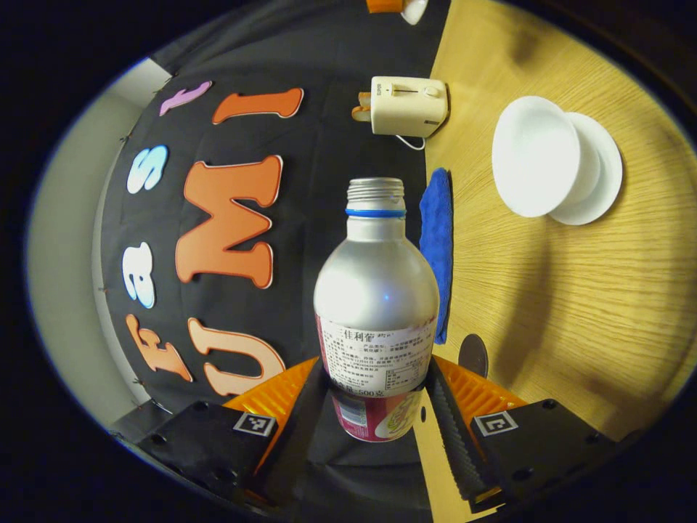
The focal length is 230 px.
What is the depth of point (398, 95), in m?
0.32
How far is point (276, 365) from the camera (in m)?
0.52
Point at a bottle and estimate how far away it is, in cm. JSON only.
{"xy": [376, 293], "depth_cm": 9.0}
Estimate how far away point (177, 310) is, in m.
0.50
